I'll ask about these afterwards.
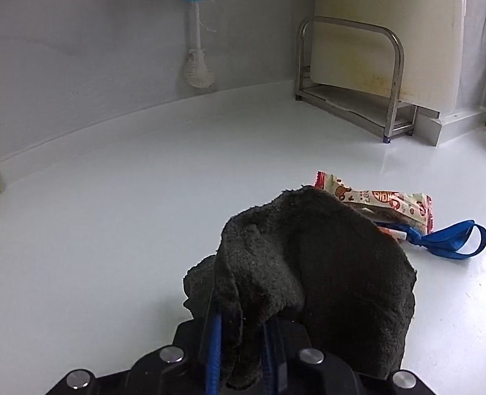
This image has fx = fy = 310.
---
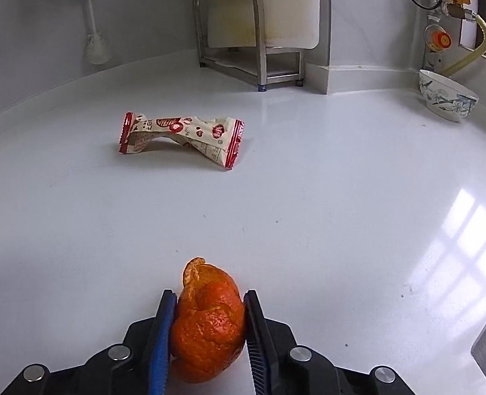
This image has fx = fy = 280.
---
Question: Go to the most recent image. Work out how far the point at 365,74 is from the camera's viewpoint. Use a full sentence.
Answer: The distance from the camera to the point at 365,74 comes out to 40.3 cm.

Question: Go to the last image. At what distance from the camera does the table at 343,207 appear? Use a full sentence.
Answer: The depth of the table at 343,207 is 19.5 cm.

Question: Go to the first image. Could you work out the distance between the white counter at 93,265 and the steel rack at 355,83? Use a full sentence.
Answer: The white counter at 93,265 and the steel rack at 355,83 sit about 43.8 cm from each other.

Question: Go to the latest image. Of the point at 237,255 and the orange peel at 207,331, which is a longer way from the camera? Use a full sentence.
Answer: Between the point at 237,255 and the orange peel at 207,331, the greater distance from the camera belongs to the point at 237,255.

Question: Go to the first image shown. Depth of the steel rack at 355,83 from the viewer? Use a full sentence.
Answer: Relative to the camera, the steel rack at 355,83 sits at a depth of 43.4 cm.

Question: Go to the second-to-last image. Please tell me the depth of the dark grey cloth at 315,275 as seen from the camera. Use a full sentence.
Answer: The scene depth at the dark grey cloth at 315,275 is 10.7 cm.

